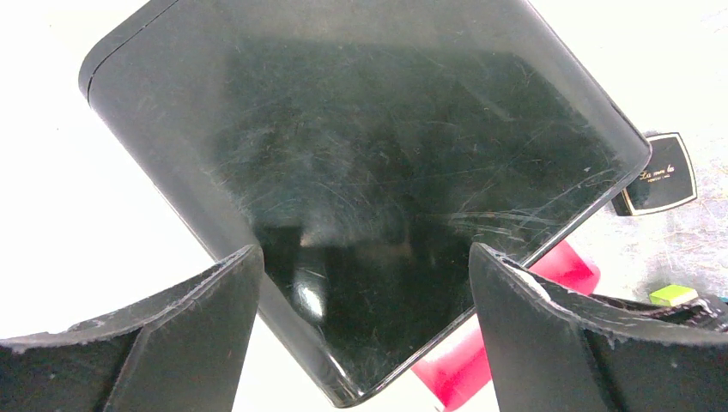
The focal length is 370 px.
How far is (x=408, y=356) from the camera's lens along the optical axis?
6.00 inches

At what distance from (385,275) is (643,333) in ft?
0.319

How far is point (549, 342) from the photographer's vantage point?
8.2 cm

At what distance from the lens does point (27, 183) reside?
341 mm

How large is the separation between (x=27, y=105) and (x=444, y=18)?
40.2cm

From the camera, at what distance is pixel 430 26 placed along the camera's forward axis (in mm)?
151

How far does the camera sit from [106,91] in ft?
0.483

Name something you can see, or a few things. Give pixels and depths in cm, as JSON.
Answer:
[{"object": "black compact", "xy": [657, 173], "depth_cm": 32.0}]

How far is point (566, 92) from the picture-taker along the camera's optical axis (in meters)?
0.155

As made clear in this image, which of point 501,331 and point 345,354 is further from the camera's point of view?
point 345,354

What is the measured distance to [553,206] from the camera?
155mm

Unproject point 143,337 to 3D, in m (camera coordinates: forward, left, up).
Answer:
(0.070, 0.043, -0.025)

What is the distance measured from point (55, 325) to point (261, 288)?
0.310 m

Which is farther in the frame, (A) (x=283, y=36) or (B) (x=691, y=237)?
(B) (x=691, y=237)

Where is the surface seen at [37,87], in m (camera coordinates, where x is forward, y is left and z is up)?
(0.345, 0.312, 0.113)

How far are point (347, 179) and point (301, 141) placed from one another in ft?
0.078

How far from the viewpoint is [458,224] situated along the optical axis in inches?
6.00

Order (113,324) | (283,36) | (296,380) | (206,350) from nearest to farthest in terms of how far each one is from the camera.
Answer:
1. (113,324)
2. (206,350)
3. (283,36)
4. (296,380)
